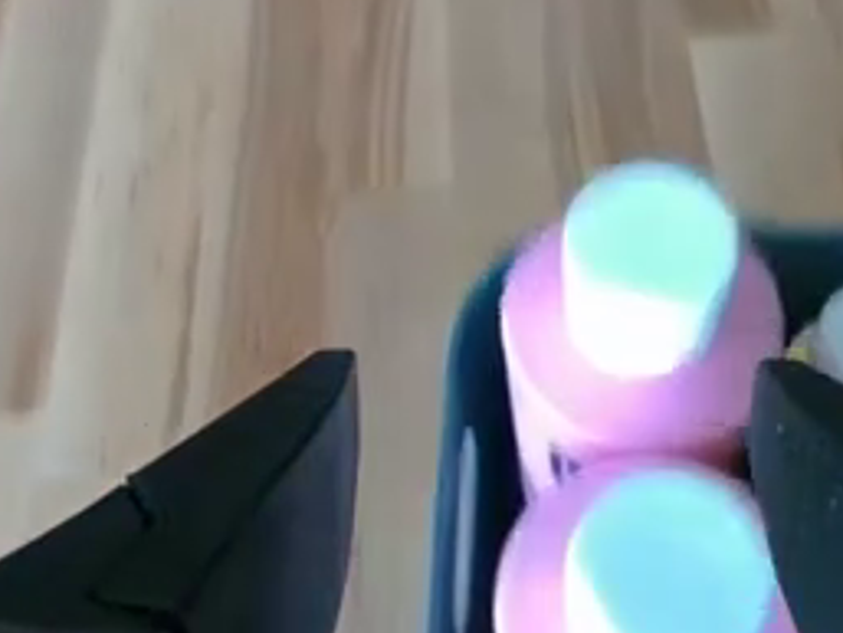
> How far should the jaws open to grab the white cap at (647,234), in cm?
2.6 centimeters
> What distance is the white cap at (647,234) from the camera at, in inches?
6.5 inches
